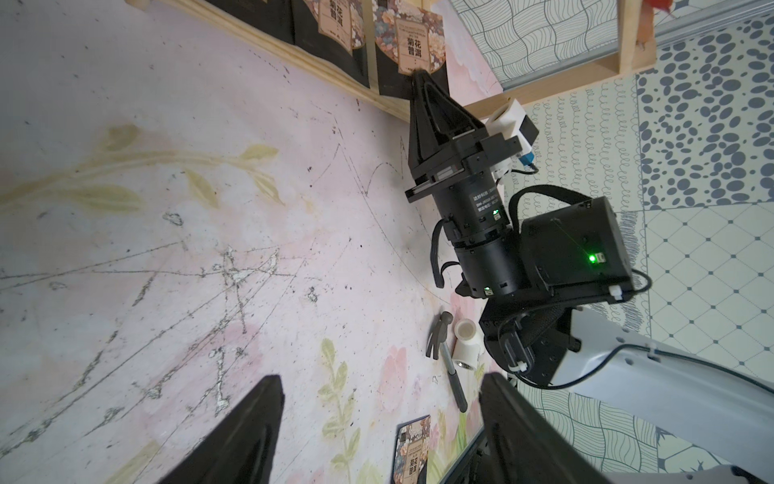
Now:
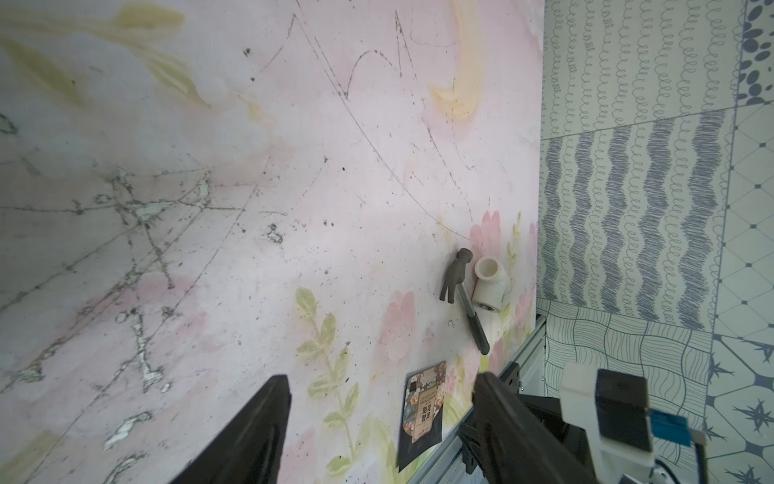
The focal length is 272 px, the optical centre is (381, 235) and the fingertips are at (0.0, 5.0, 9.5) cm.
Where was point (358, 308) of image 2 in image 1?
[364, 359]
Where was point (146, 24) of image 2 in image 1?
[257, 156]
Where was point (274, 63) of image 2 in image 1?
[324, 175]
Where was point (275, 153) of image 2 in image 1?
[319, 235]
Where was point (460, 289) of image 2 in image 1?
[443, 348]
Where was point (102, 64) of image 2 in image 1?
[231, 181]
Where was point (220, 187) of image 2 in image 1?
[283, 259]
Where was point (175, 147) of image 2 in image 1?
[261, 232]
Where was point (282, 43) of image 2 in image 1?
[330, 162]
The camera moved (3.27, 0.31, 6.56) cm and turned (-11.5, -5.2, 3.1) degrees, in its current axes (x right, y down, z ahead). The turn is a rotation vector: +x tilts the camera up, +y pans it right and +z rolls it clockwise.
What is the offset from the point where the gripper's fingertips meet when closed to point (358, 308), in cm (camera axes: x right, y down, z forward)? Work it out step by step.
In image 1: (364, 359)
Lens distortion: small
With the camera's turn undone = (364, 359) rotated by (11.5, 5.2, -3.1) degrees = (394, 298)
Disparity in x = 394 − 358 = 36 px
Pixels from centre = 394 − 381 = 13 px
Depth = (focal length × move right − pixels from centre × move ahead) ÷ disparity = (272 × 3.27 − 13 × 6.56) ÷ 36 = (889.44 − 85.28) ÷ 36 = 804.16 ÷ 36 = 22.3 cm
Right of the camera ≈ -1.9 cm
Down from the camera ≈ 5.6 cm
From the fingertips = (right, down, depth) − fingertips = (-1.9, 5.6, 22.3) − (0.0, 5.0, 9.5) = (-1.9, 0.6, 12.8) cm
Between the fingers? no
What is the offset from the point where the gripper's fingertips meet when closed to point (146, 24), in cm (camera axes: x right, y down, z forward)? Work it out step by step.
In image 1: (257, 156)
Lens distortion: small
With the camera's turn undone = (257, 156) rotated by (11.5, 5.2, -3.1) degrees = (272, 103)
Disparity in x = 272 − 146 = 126 px
Pixels from centre = 272 − 381 = -109 px
Depth = (focal length × move right − pixels from centre × move ahead) ÷ disparity = (272 × 3.27 − (-109) × 6.56) ÷ 126 = (889.44 − (-715.04)) ÷ 126 = 1604.48 ÷ 126 = 12.7 cm
Right of the camera ≈ -11.1 cm
Down from the camera ≈ -9.3 cm
From the fingertips = (right, down, depth) − fingertips = (-11.1, -9.3, 12.7) − (0.0, 5.0, 9.5) = (-11.1, -14.3, 3.2) cm
Between the fingers? no
